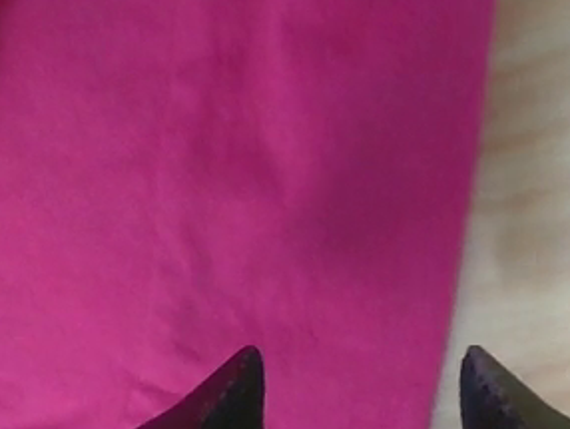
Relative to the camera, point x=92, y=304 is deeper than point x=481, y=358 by 6.2 centimeters.
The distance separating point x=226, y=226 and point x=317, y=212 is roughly 2.2 centimeters.
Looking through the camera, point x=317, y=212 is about 16.5 centimeters away.
